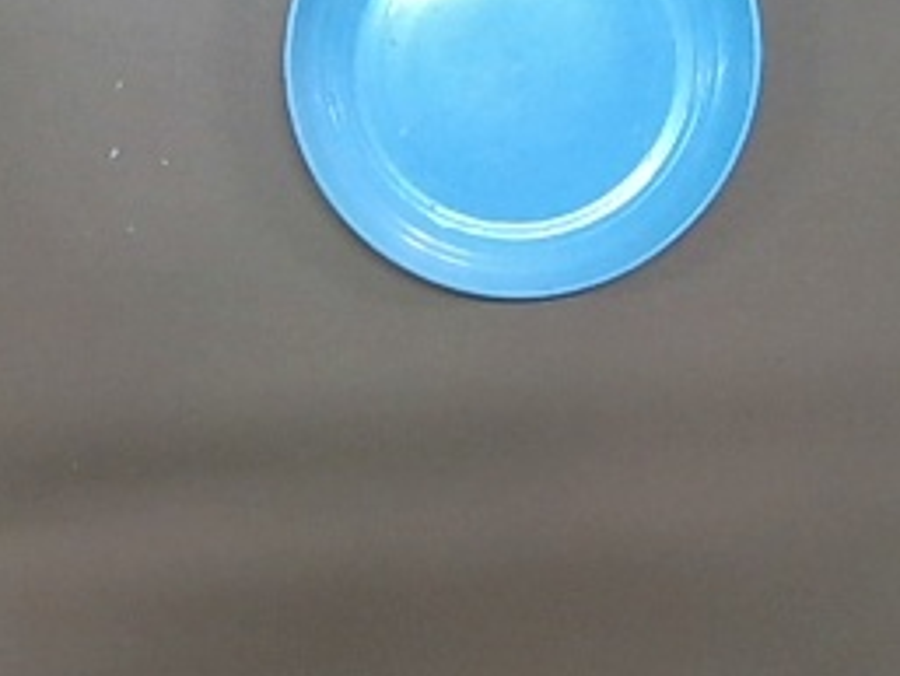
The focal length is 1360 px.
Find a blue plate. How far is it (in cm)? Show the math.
Position in the image: (520, 47)
Endpoints: (285, 56), (758, 56)
Size in pixels = 758 − 285 = 473 px
Actual size ≈ 19.9 cm
Depth = focal length × actual size ÷ size in pixels = 1360 × 19.9 ÷ 473 = 57.2 cm
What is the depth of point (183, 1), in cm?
58.8
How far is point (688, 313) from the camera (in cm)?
60.5
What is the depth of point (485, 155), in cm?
59.0
